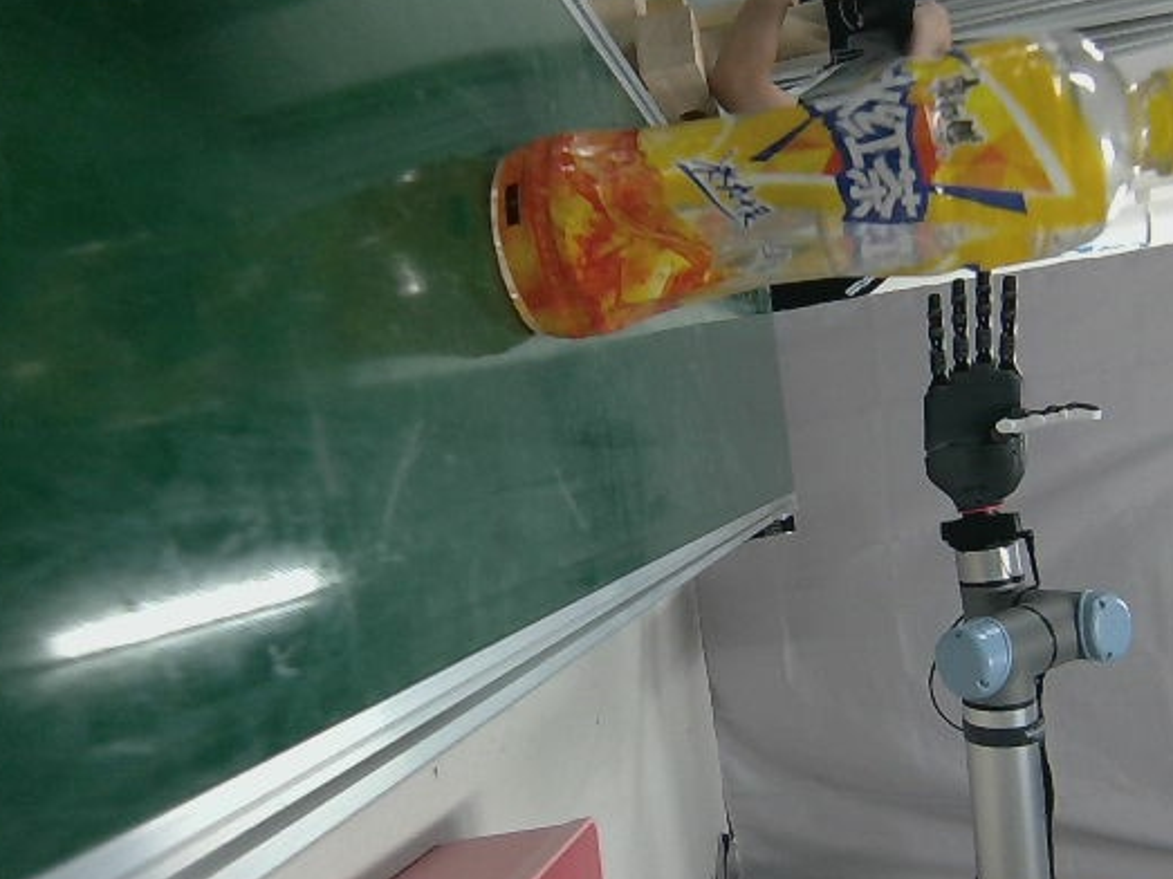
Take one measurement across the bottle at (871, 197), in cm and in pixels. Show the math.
True size ≈ 5.7 cm
Edge pixels: (853, 95), (886, 276)
Size in the image = √((886 − 853)² + (276 − 95)²) = 184 px
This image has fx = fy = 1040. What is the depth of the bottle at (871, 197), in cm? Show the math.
Distance = focal length × true size ÷ size in the image = 1040 × 5.7 ÷ 184 = 32.2 cm
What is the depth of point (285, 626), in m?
0.187
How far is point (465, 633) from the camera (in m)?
0.266
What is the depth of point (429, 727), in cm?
24.0
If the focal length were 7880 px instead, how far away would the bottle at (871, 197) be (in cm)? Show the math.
Distance = focal length × true size ÷ size in the image = 7880 × 5.7 ÷ 184 = 244.1 cm
